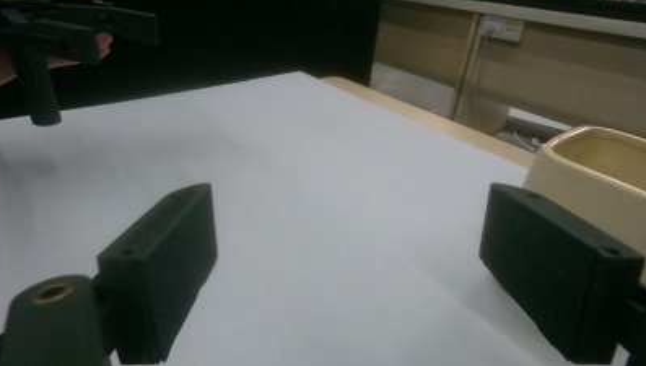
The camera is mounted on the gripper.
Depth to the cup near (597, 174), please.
185 millimeters.
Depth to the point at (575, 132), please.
232 millimeters.
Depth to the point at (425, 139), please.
459 millimeters.
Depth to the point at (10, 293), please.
229 millimeters.
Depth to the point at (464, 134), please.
531 millimeters.
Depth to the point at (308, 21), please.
1414 millimeters.
